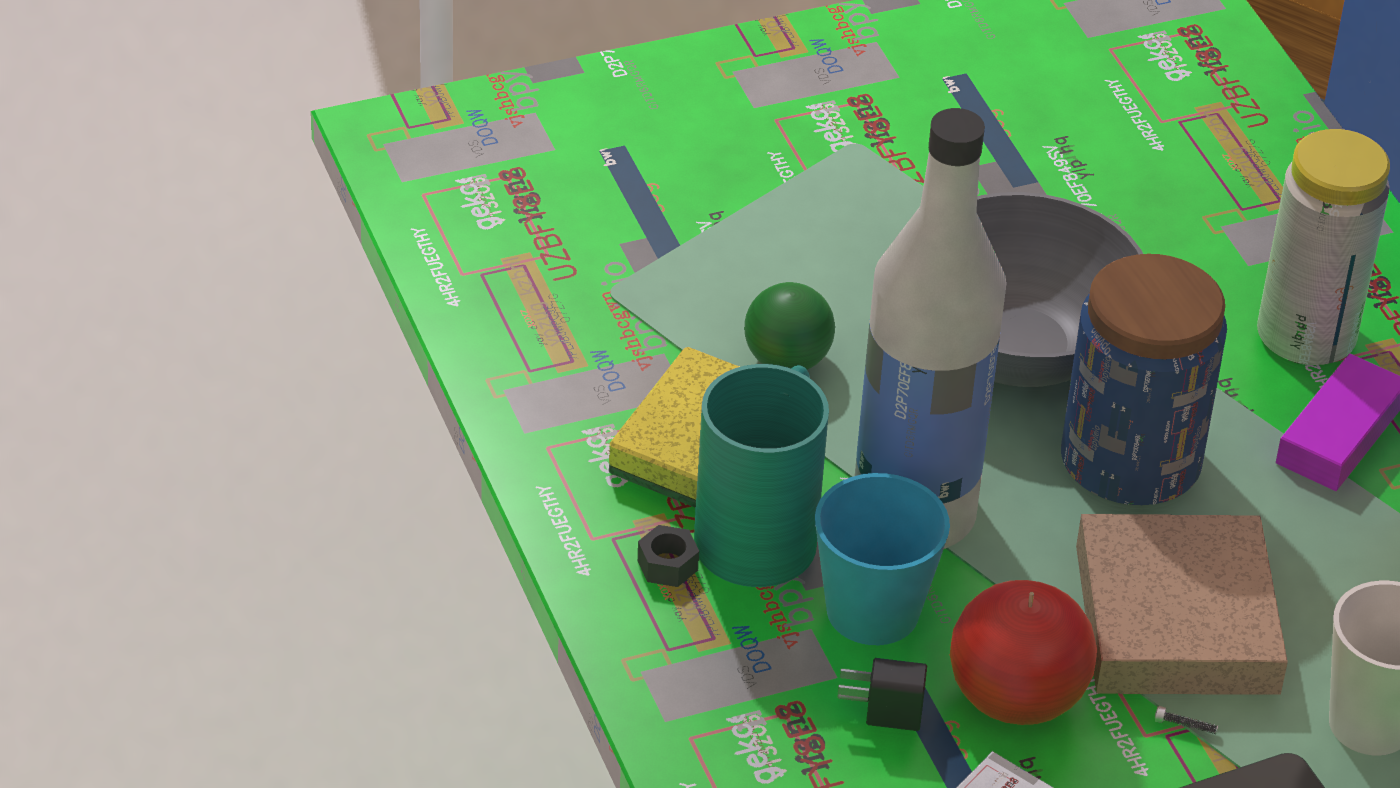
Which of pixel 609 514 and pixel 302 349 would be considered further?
pixel 302 349

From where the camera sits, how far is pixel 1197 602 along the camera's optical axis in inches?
90.02

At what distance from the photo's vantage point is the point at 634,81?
2.661 metres

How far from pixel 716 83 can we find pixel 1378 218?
0.491 m

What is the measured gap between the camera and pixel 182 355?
3353 millimetres

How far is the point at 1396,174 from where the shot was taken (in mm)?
2916

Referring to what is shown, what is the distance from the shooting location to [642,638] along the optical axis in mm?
2290

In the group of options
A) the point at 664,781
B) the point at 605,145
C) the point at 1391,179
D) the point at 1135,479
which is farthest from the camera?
the point at 1391,179

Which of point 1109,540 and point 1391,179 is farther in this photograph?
point 1391,179

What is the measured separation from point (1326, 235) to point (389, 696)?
985 millimetres

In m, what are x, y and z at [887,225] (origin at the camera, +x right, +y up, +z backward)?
(0.123, 0.110, -2.561)

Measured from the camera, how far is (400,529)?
126.56 inches

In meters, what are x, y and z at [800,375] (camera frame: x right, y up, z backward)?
(0.059, 0.011, -2.294)

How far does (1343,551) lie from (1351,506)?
40 mm

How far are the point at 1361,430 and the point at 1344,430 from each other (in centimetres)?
1.1

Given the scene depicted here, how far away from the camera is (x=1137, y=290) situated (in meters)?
2.320

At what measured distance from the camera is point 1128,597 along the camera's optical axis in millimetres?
2287
